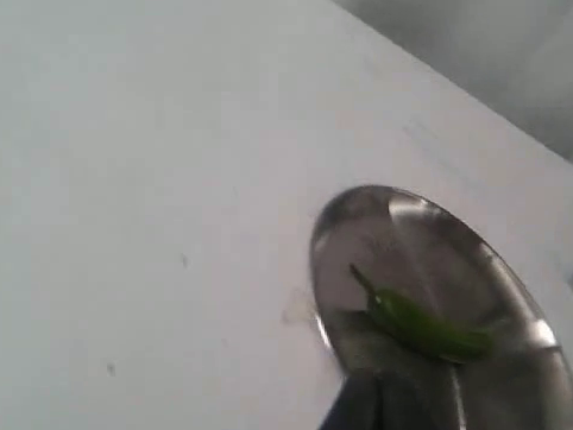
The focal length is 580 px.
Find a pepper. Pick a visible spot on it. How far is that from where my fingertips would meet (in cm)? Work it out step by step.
Where the fingertips would meet: at (380, 411), depth ≈ 12.0 cm
Pepper: at (427, 334), depth ≈ 36.1 cm
Ahead = object depth − fingertip depth = 36.1 − 12.0 = 24.1 cm
Right of the fingertips ≈ 3.2 cm
Down from the fingertips ≈ 1.7 cm
Straight-line distance = √(ahead² + right² + down²) = √(24.1² + 3.2² + 1.7²) = 24.4 cm
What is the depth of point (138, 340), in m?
0.247
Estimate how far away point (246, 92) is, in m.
0.439
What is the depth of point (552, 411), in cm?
43.2
